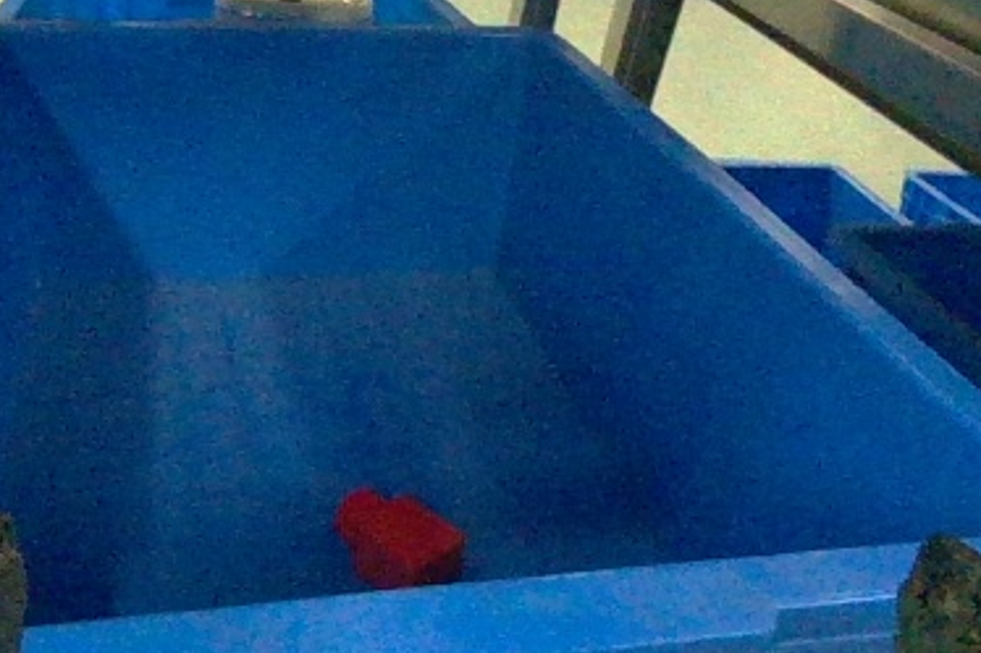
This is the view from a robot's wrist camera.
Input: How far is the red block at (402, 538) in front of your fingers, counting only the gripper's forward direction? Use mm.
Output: Around 274 mm forward.
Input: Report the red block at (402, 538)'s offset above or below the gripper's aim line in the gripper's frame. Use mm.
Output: Move the gripper 247 mm down.
